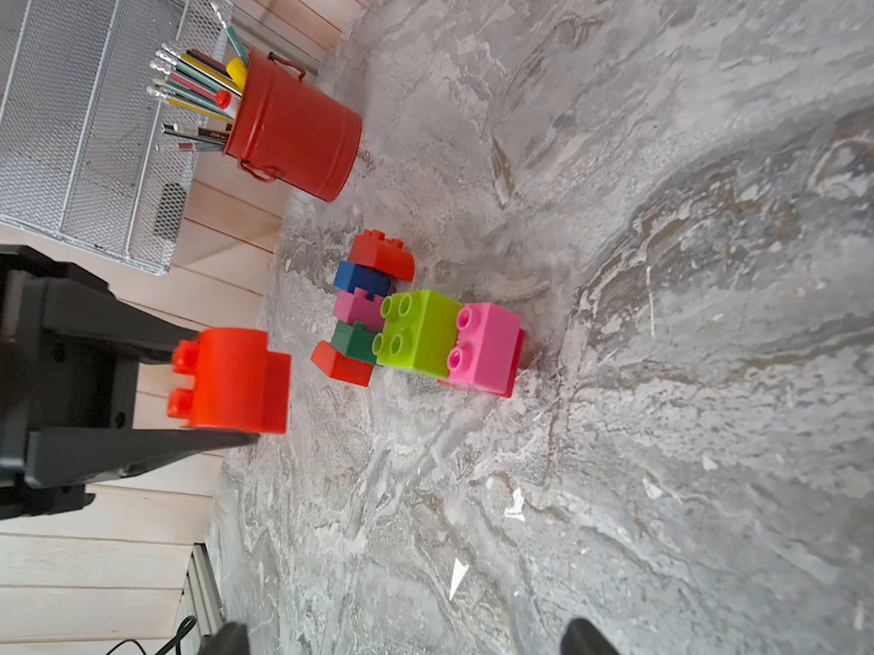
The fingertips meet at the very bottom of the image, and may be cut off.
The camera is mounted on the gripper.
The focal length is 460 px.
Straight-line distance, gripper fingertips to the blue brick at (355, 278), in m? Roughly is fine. 0.27 m.
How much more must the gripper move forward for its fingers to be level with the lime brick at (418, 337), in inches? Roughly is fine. 5 in.
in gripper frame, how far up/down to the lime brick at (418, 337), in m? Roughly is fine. 0.02 m up.
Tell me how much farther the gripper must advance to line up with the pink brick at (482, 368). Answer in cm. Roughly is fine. 11 cm.
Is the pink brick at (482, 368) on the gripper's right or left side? Right.
